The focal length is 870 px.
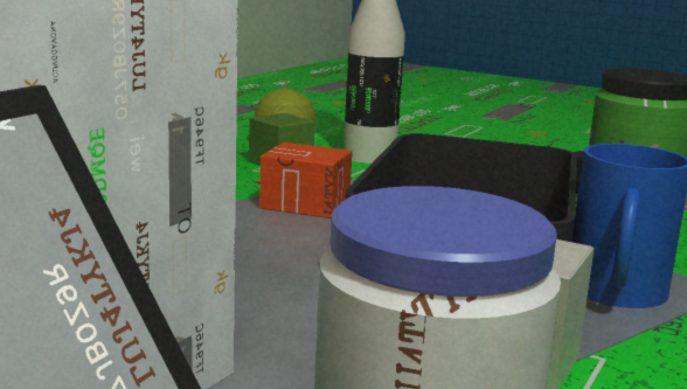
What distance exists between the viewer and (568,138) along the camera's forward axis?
1120mm

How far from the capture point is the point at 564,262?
47.2 cm

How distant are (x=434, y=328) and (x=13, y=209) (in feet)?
0.434

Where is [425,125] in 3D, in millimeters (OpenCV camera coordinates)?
(109, -91, 1151)

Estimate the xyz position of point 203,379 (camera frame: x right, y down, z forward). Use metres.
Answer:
(-0.074, 0.098, 0.461)

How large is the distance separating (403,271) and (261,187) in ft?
1.617

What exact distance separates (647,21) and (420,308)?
1.324 m

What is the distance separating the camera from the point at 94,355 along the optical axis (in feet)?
0.777

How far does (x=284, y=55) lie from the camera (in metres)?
1.544

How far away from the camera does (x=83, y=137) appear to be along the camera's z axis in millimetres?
358

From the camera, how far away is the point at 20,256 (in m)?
0.231

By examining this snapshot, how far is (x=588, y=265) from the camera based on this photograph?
1.617 ft

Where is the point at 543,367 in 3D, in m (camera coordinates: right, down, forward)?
(0.071, 0.061, 0.306)

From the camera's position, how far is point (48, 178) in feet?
0.817

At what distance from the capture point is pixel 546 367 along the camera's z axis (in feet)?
1.016
